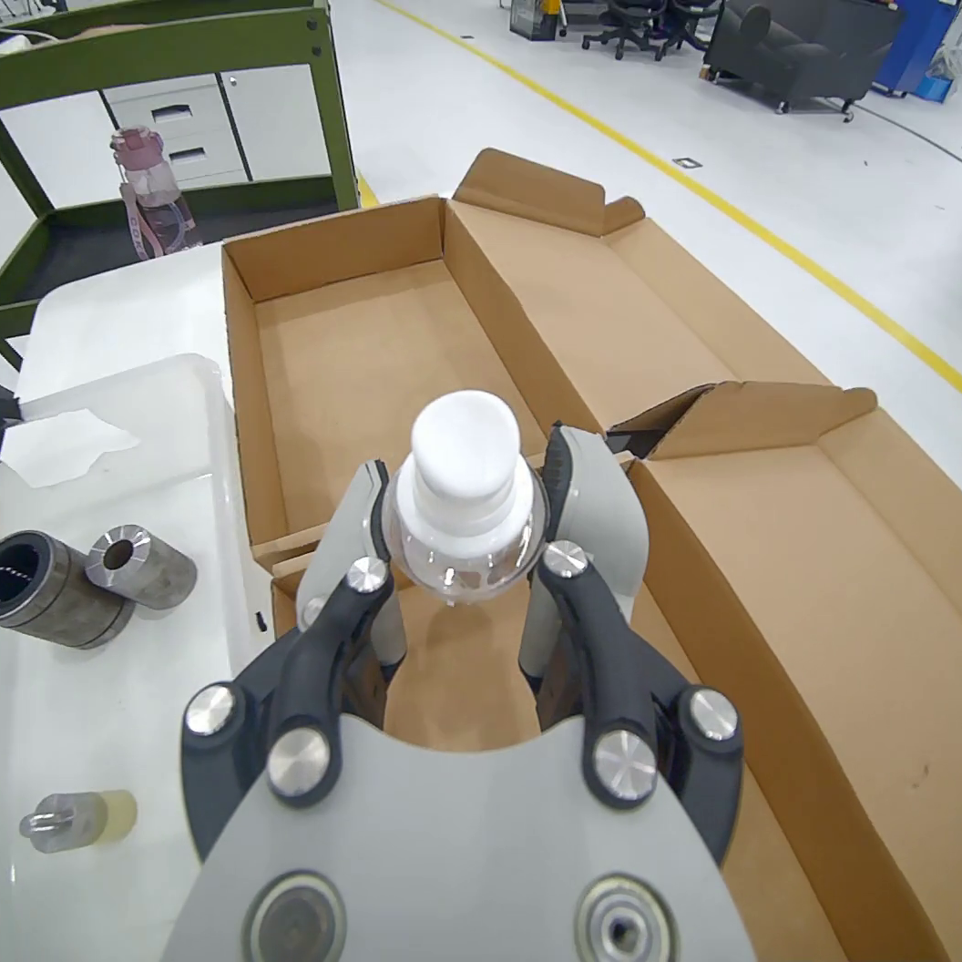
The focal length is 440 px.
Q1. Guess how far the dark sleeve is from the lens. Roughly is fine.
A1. 9 inches.

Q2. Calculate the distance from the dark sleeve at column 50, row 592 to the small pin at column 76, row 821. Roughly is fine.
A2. About 4 inches, straight-line.

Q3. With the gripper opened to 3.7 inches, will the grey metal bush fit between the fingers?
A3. yes

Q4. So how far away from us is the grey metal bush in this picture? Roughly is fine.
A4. It's roughly 9 inches from the lens.

